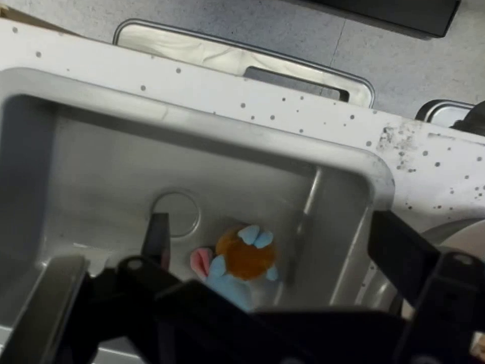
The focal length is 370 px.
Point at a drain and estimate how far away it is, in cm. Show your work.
Position in the image: (174, 203)
Endpoints: (163, 194), (191, 230)
Size in pixels = √((191 − 163)² + (230 − 194)²) = 46 px
Actual size ≈ 3.9 cm
Depth = focal length × actual size ÷ size in pixels = 370 × 3.9 ÷ 46 = 31.4 cm
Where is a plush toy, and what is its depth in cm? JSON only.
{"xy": [246, 252], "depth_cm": 28.5}
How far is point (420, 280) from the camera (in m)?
0.13
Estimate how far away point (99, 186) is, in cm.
30.4
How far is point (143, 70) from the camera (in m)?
0.22
